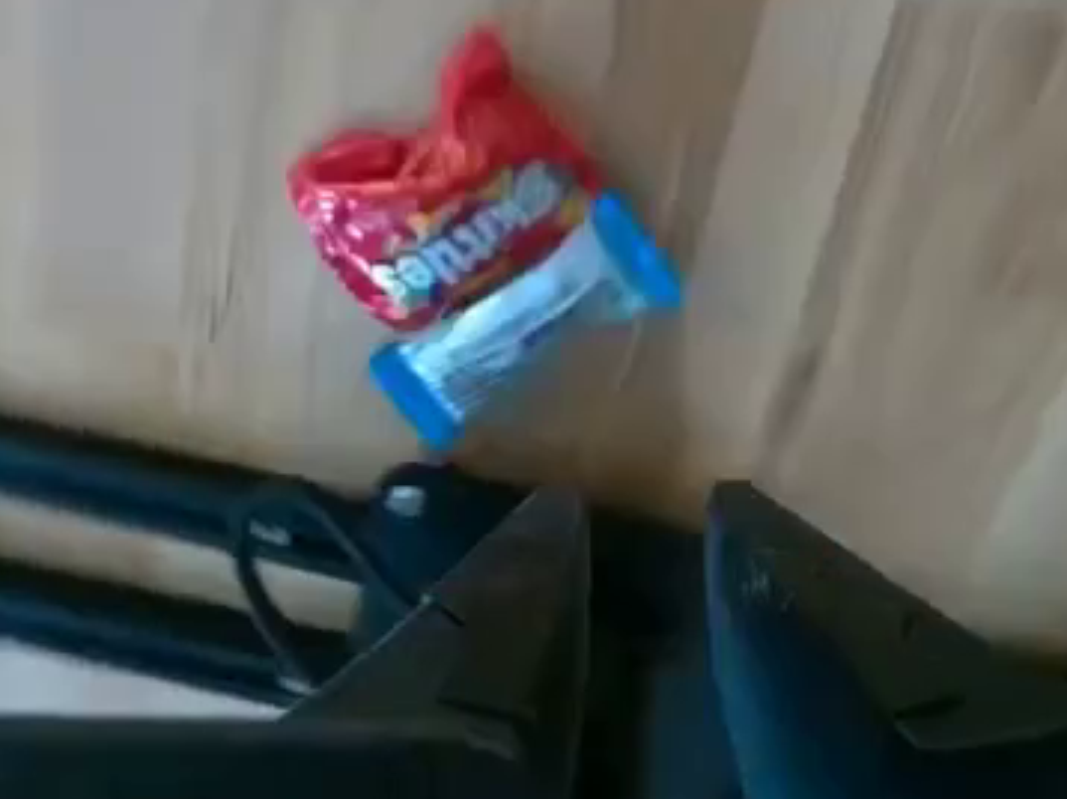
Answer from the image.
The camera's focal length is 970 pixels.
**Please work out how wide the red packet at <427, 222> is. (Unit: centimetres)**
4.7 cm

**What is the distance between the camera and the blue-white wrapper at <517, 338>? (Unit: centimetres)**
26.2 cm

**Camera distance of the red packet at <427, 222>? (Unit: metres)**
0.251 m

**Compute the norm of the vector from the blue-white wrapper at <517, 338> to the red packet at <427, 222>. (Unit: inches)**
1.5 in

